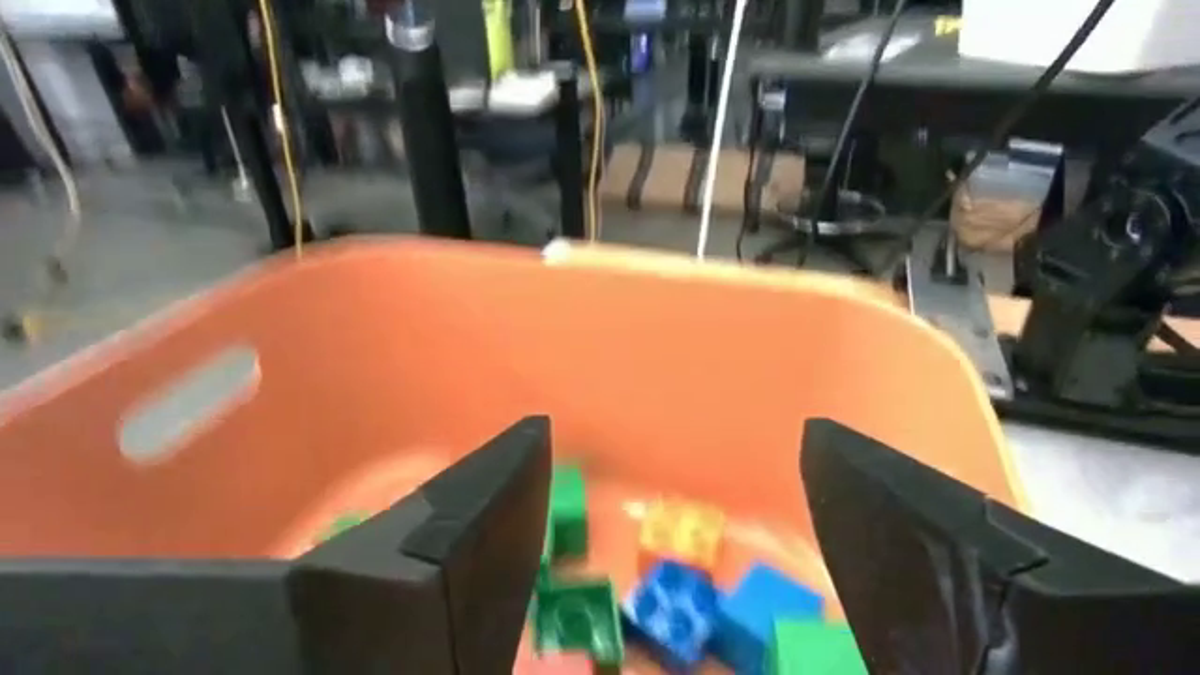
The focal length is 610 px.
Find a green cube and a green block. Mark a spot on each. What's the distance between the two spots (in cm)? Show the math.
Green cube: at (569, 495), depth ≈ 25.6 cm
Green block: at (576, 617), depth ≈ 21.7 cm
Difference in the image plane ≈ 3.5 cm
Depth difference = 25.6 − 21.7 = 3.9 cm
Straight-line distance = √(difference in the image plane² + depth difference²) = √(3.5² + 3.9²) = 5.2 cm
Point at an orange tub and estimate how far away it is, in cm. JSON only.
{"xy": [409, 340], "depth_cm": 28.9}
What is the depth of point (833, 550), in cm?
9.3
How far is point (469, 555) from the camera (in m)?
0.067
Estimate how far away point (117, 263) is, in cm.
268.3
